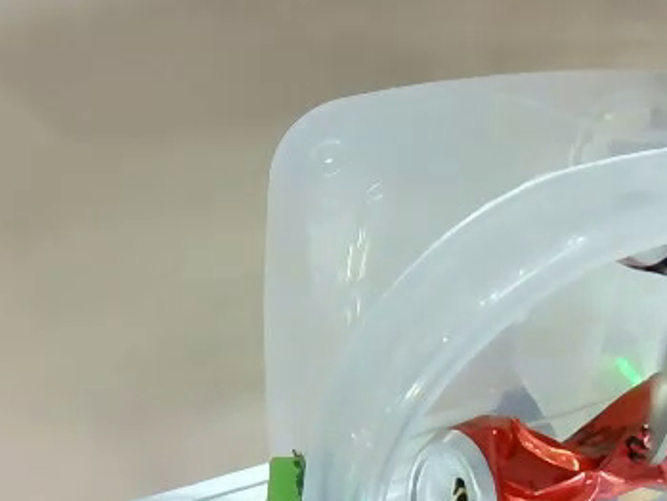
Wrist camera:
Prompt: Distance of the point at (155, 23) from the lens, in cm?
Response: about 29.4 centimeters

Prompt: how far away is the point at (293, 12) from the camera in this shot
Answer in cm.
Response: about 31.5 centimeters

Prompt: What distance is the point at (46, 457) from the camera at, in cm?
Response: about 36.8 centimeters

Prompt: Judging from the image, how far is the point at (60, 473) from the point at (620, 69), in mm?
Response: about 425 millimeters

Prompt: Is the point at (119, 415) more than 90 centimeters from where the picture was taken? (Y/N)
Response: N

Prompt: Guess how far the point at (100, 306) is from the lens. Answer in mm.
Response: about 342 millimeters

